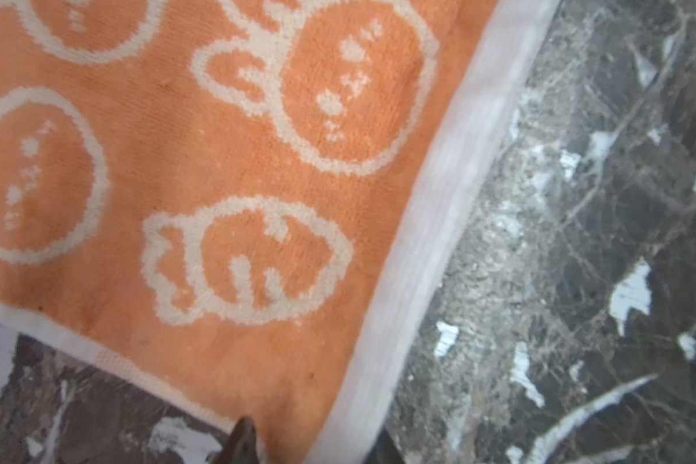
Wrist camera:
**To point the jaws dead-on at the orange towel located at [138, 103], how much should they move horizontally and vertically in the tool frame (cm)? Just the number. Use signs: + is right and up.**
[-4.8, 6.4]

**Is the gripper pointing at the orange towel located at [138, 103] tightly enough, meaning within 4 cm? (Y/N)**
N

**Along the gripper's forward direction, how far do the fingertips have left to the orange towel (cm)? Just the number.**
5.7

